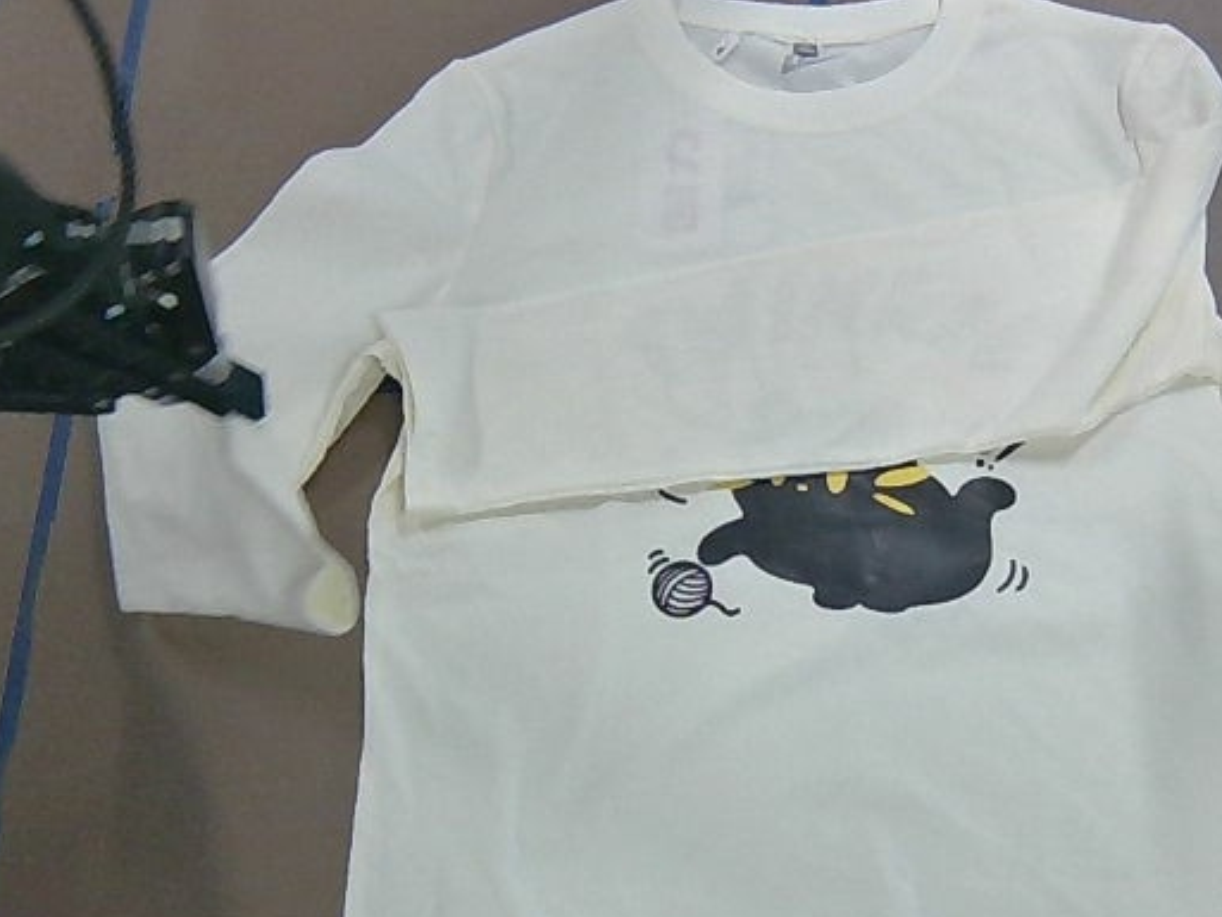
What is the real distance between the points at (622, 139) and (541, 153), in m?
0.046
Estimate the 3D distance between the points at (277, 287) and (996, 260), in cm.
39.7
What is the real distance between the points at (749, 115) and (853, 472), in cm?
23.0
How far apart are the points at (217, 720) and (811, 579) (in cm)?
30.3
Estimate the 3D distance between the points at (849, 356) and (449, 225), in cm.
23.5
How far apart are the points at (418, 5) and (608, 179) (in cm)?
17.0
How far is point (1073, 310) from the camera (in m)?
0.909
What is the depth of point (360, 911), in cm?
79.0
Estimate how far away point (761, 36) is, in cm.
97.2
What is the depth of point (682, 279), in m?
0.918
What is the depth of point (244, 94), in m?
0.962
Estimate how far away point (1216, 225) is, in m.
0.925
